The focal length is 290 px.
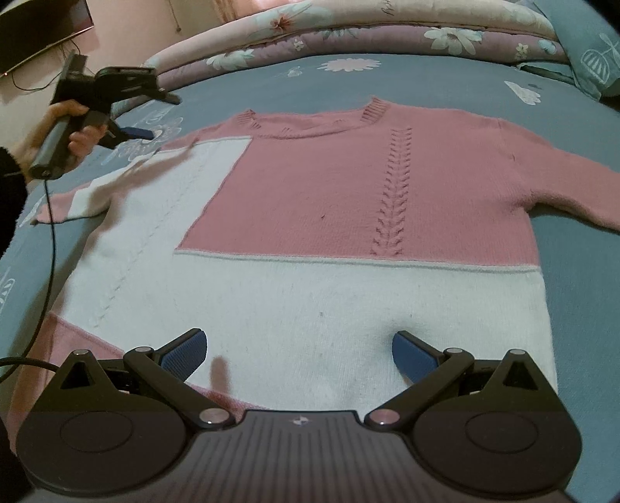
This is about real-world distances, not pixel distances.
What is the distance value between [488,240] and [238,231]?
0.619ft

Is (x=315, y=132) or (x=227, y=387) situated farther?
(x=315, y=132)

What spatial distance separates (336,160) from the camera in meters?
0.27

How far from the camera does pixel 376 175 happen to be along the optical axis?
23.7cm

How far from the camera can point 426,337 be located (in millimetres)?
139

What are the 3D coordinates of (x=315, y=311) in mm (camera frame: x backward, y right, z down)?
(-166, 9, 26)

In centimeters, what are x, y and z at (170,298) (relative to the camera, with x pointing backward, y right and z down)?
(-19.9, -9.7, 2.4)

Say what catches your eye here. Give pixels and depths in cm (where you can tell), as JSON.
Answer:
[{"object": "bedsheet", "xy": [252, 83], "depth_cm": 59.1}, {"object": "black cable", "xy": [54, 248]}, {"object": "rolled quilt", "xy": [348, 31], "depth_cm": 61.5}, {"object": "pink sleeve", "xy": [561, 181]}, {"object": "sweater", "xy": [310, 216], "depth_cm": 22.1}]

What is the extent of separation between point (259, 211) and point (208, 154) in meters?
0.16

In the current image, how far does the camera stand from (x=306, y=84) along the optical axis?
19.04 inches

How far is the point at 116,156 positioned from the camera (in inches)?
20.03

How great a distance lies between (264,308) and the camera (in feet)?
0.58

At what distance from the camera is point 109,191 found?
34.9 centimetres

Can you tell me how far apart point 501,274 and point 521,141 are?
0.652 ft

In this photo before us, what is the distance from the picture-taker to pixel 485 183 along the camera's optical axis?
0.19m

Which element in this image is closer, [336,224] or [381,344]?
[381,344]

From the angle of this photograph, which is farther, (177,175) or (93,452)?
(177,175)

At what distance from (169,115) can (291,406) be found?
0.72 meters
